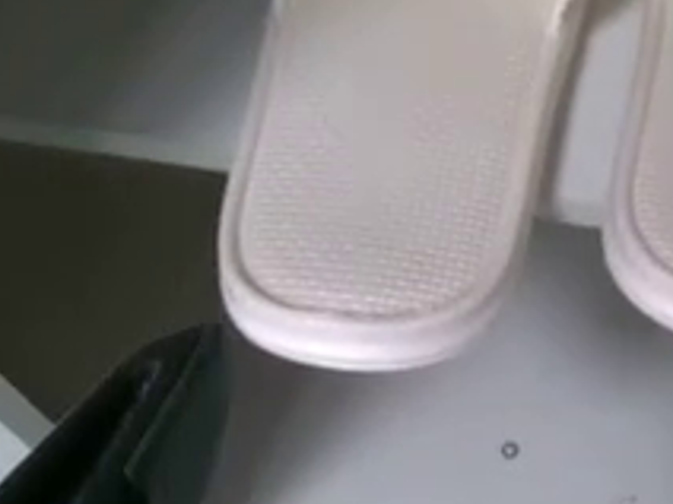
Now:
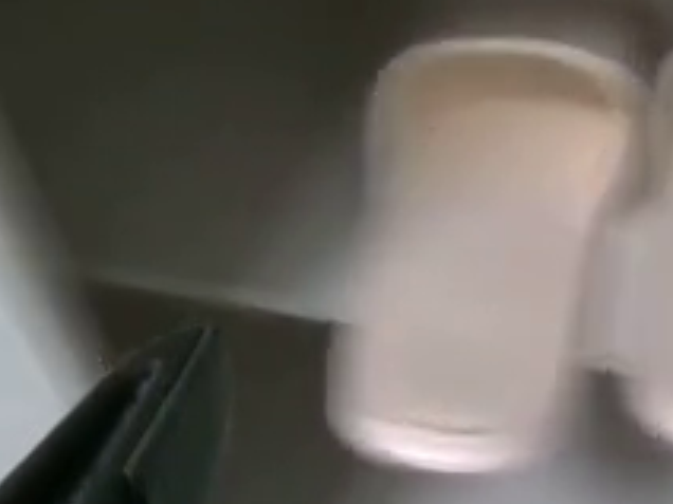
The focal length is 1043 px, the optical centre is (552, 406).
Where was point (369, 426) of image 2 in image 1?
[270, 313]
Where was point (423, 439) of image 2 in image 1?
[340, 327]
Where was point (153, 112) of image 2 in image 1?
out of view
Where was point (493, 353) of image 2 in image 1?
[429, 210]
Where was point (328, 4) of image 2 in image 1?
out of view
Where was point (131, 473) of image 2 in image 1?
on the gripper
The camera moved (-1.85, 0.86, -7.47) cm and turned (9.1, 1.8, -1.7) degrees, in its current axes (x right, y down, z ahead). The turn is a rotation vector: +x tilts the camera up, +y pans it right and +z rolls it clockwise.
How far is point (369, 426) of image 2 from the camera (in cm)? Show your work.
Match in image 1: (270, 313)
Lens distortion: small
Corrected for the turn = (270, 313) rotated by (-9.1, -1.8, 1.7) degrees = (236, 470)
Parallax in x = 236 - 369 = -133 px
Pixels from centre = 236 - 552 = -316 px
Depth = (focal length * move right - pixels from centre * move ahead) / parallax = (1043 * (-1.85) - (-316) * (-7.47)) / (-133) = (-1929.55 - 2360.52) / (-133) = -4290.07 / (-133) = 32.3 cm
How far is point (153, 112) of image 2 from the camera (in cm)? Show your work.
Match in image 1: out of view, so can't triangulate
Depth by eye: about 38.8 cm
